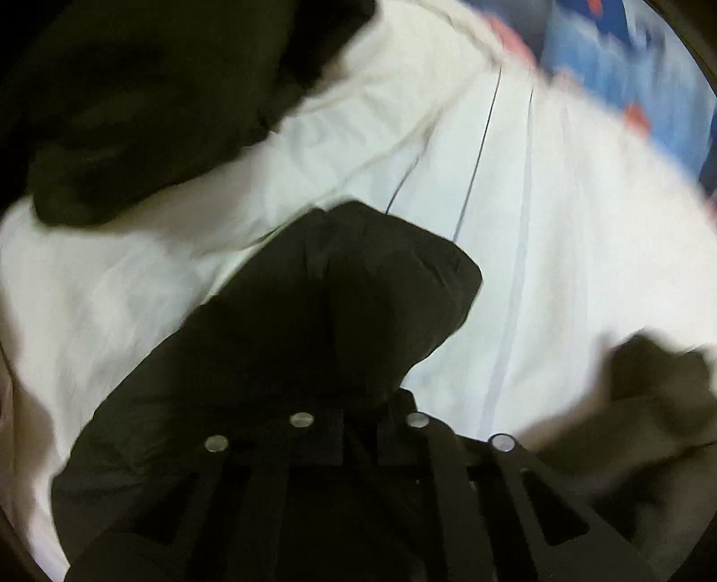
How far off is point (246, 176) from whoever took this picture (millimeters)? 197
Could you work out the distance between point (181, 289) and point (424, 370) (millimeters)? 156
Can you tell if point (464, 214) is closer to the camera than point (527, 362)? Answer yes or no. no
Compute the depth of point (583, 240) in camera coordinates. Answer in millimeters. 208
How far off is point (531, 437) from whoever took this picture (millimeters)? 143
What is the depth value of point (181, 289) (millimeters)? 133
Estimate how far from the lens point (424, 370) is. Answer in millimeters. 168
